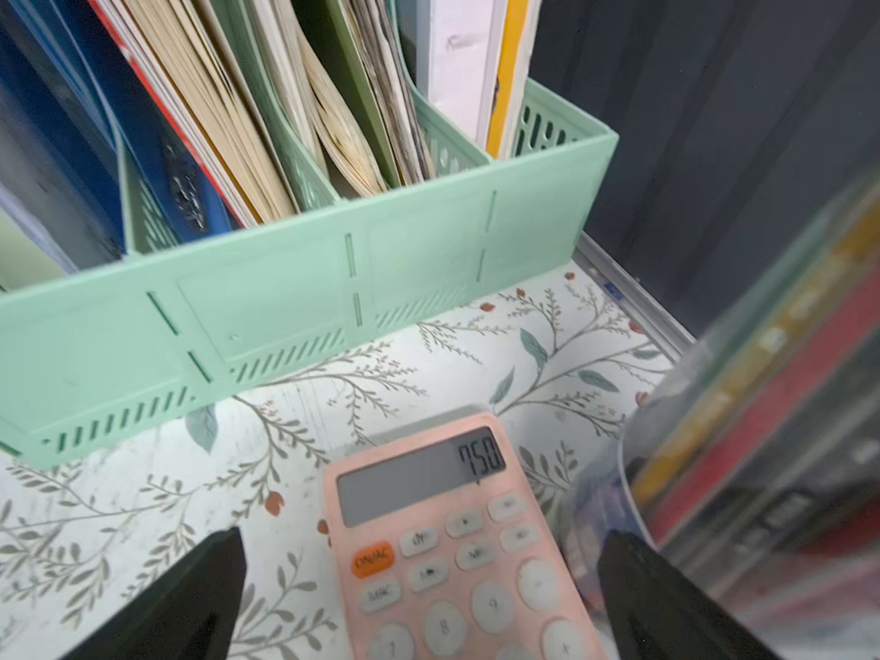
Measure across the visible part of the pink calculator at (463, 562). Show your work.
Real span ≈ 9.2 cm
Edge pixels: (340, 592), (554, 541)
Span in pixels = √((554 - 340)² + (592 - 541)²) = 220 px
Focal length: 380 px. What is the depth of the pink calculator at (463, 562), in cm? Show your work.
Distance from the camera = focal length · real span / span in pixels = 380 · 9.2 / 220 = 15.9 cm
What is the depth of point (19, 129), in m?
0.160
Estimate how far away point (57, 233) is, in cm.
16.7
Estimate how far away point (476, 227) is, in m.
0.225
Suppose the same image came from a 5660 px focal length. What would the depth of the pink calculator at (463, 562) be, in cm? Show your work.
Distance from the camera = focal length · real span / span in pixels = 5660 · 9.2 / 220 = 236.7 cm
